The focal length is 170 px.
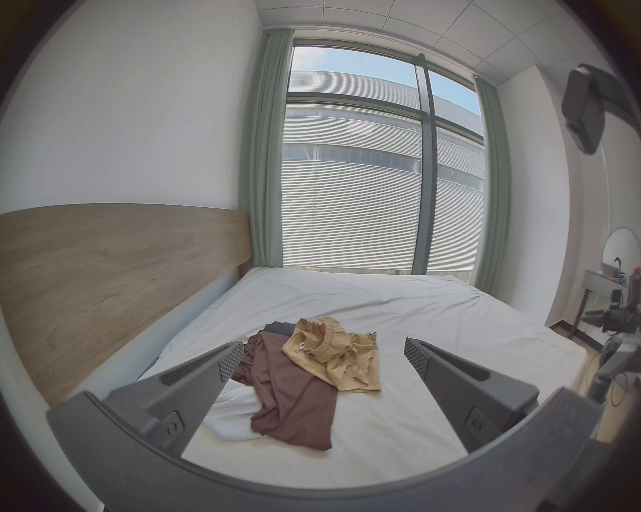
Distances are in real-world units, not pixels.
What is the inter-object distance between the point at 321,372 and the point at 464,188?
2.06 meters

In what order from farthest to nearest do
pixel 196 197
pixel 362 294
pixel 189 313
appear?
pixel 362 294
pixel 196 197
pixel 189 313

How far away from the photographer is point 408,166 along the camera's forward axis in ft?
4.78

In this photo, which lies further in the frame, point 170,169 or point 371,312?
point 371,312

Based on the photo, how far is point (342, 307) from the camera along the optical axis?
34.02 inches

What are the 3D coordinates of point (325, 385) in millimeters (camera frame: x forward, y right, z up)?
(402, 14, -354)

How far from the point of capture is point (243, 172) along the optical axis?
1271 millimetres

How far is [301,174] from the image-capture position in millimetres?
1447

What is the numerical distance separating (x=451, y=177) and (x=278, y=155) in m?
1.66

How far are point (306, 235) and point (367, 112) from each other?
134.6cm

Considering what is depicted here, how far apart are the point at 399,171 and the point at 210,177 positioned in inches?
62.04

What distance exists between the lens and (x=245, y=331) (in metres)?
0.60

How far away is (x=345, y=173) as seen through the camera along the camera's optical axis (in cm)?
145.4

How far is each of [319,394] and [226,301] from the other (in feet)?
2.19

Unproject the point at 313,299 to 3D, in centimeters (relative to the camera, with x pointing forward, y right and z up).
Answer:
(94.9, -3.4, -24.2)

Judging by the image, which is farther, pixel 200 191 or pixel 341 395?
pixel 200 191

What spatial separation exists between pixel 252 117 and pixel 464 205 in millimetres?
2189

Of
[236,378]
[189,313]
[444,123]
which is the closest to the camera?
[236,378]

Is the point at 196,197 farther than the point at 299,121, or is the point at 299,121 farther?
the point at 299,121

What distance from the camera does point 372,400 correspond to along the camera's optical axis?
368 millimetres

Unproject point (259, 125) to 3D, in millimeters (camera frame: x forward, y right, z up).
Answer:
(1167, -498, 1077)

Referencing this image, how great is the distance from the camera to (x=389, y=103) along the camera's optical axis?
1.25 metres

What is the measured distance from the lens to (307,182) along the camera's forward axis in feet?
4.79
